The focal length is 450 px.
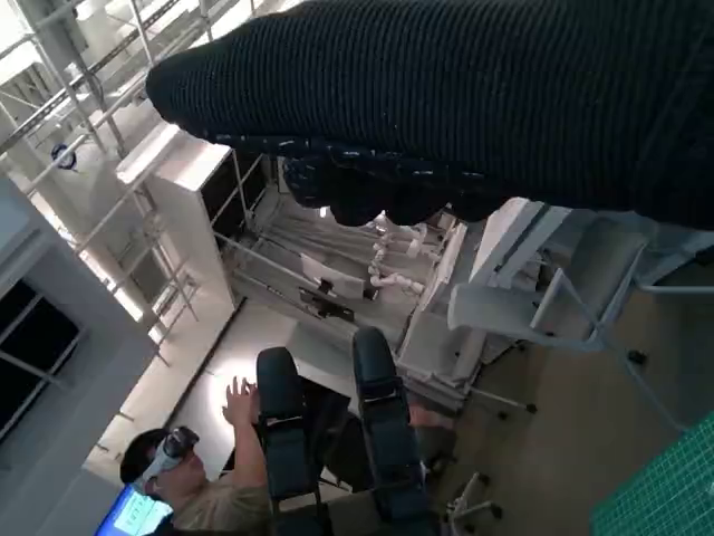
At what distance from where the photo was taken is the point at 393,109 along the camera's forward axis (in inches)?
2.92

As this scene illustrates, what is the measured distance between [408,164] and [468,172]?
10 mm

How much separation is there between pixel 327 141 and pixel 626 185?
0.161ft

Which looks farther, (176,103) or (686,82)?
(176,103)

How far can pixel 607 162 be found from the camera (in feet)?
0.216

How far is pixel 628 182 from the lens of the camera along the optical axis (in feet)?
0.220

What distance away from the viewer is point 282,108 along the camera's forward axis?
81 millimetres

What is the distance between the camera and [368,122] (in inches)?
3.00

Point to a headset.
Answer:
(179, 443)

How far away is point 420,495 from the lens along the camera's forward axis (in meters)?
0.136

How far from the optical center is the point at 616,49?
0.061 m

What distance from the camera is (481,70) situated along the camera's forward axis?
6.9 cm

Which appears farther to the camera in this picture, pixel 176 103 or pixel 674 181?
pixel 176 103

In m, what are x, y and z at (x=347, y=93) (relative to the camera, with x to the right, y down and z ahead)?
(-0.001, -0.029, 0.076)

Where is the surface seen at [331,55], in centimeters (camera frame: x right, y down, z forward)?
(-0.4, -3.5, 7.5)

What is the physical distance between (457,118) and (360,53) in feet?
0.064

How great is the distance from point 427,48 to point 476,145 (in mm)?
17
